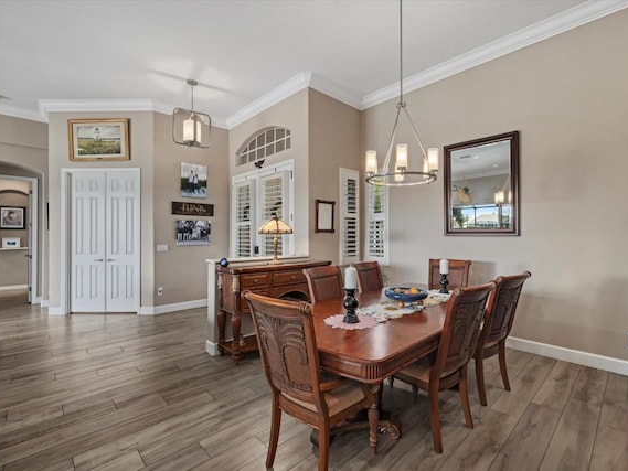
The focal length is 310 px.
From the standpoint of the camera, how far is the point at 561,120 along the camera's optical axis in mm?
3085

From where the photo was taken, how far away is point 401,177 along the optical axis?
3.07 meters

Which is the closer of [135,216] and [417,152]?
[417,152]

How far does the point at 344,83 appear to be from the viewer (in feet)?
14.5

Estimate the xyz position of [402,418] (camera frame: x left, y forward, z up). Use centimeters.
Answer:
(-63, 222, -131)

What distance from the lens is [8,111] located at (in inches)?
213

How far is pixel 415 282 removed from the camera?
14.1ft

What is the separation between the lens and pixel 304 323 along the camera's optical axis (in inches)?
56.6

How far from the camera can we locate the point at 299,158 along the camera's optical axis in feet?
14.4

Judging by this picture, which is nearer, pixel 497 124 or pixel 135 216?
pixel 497 124

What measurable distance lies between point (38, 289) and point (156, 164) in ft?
11.8

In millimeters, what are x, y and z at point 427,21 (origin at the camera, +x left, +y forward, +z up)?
(-1154, 3139, 2163)

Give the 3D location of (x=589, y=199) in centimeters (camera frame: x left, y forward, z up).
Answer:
(-263, 291, 35)

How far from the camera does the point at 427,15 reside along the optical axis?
306 centimetres

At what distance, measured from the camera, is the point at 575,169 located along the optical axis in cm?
300

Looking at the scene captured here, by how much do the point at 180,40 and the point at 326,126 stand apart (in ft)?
6.57

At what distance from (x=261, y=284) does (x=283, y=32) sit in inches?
106

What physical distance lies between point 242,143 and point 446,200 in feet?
12.0

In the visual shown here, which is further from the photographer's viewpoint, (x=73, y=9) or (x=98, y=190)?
(x=98, y=190)

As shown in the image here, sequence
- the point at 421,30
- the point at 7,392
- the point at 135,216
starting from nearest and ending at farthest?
the point at 7,392 < the point at 421,30 < the point at 135,216

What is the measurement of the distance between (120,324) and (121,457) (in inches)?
125

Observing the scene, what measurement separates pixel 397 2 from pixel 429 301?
273cm

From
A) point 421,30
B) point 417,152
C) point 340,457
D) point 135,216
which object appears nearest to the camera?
point 340,457
